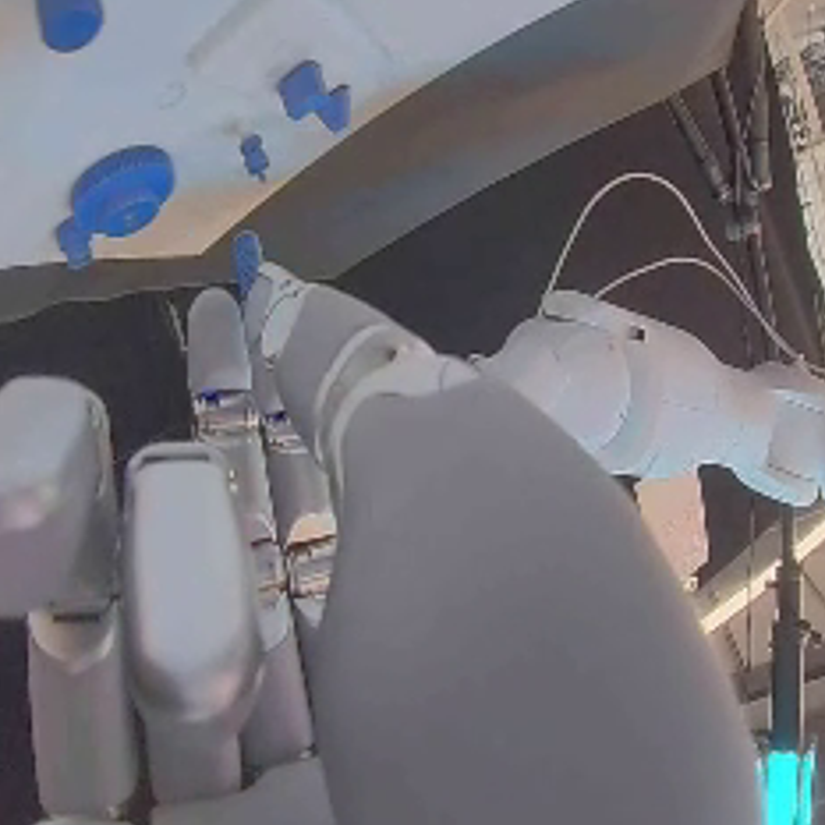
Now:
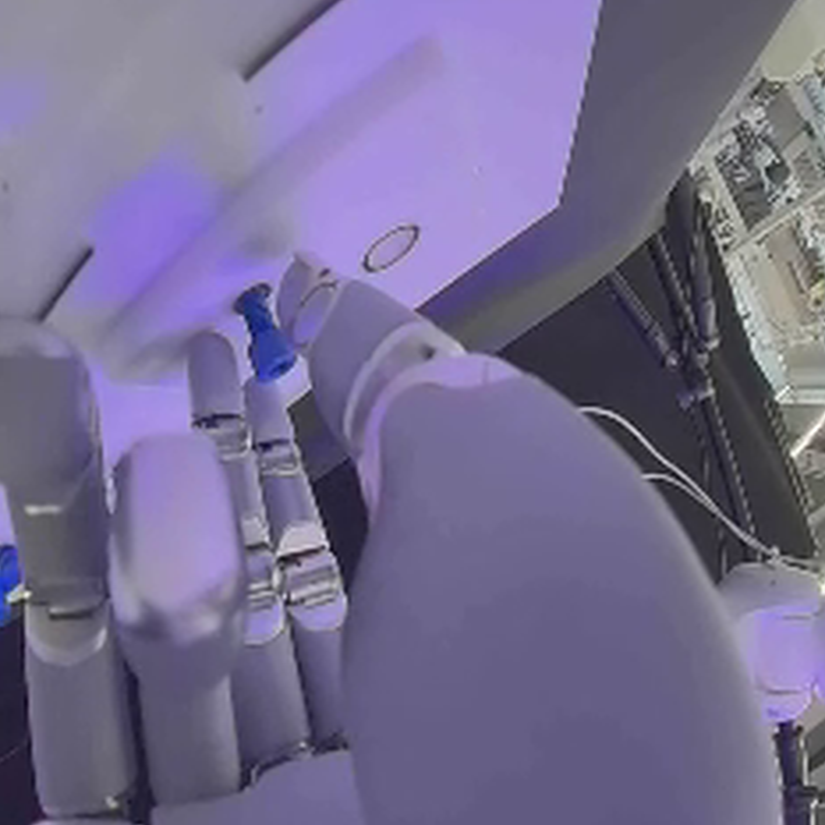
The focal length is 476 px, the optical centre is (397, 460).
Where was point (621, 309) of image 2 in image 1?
[680, 133]
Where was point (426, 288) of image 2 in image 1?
[525, 11]
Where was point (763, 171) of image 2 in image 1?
out of view
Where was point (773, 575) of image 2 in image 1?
[796, 373]
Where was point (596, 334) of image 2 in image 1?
[655, 151]
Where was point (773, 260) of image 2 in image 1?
out of view
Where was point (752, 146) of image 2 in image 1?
out of view
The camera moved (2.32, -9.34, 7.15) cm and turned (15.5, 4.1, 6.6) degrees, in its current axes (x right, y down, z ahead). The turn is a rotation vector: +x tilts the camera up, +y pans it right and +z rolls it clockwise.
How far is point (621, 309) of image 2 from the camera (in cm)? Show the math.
Same point in image 1: (680, 133)
Lens distortion: too large to triangulate
Depth ≈ 63.4 cm
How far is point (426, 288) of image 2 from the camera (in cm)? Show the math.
Same point in image 1: (525, 11)
Lens distortion: too large to triangulate
Depth ≈ 23.6 cm
